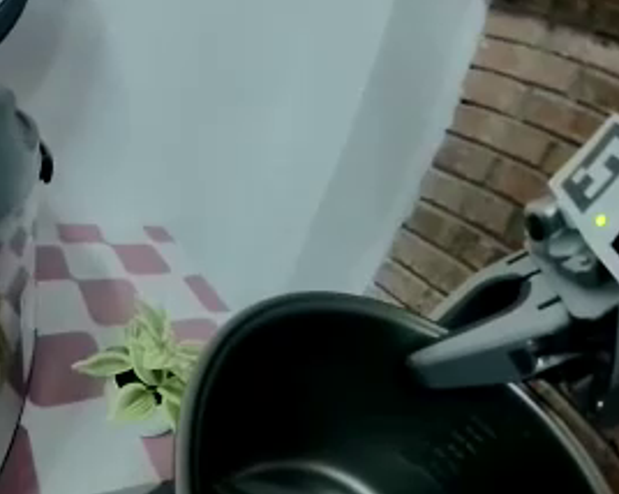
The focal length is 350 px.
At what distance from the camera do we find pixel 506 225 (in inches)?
21.37

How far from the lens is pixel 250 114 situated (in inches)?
21.99

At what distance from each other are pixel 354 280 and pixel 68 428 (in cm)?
56.6

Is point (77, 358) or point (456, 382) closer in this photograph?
point (456, 382)

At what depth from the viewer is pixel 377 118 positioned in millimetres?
526

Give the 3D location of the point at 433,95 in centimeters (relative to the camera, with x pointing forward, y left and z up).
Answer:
(57.5, -20.4, 24.2)

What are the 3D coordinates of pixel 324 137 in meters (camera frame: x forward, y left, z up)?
(0.527, -0.025, 0.160)

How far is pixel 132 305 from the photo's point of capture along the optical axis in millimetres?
336

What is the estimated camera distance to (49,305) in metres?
0.275

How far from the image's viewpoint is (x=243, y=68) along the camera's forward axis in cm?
51.9

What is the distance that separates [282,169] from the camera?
574 mm

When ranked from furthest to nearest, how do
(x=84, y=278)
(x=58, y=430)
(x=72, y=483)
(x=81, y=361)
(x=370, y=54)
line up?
(x=370, y=54), (x=84, y=278), (x=81, y=361), (x=58, y=430), (x=72, y=483)

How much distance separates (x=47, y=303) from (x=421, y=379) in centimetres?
33.4

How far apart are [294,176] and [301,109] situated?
104mm

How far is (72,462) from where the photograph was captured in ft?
0.519

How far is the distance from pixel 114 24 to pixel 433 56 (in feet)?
1.480

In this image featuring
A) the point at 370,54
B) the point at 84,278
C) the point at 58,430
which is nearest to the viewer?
the point at 58,430

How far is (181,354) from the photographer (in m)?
0.228

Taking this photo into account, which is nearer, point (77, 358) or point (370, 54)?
point (77, 358)

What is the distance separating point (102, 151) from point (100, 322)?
0.267 meters

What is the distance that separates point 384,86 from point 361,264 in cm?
30.5

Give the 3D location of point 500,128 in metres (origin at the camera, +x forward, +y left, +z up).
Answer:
(0.556, -0.302, 0.190)

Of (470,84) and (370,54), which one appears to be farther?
(470,84)
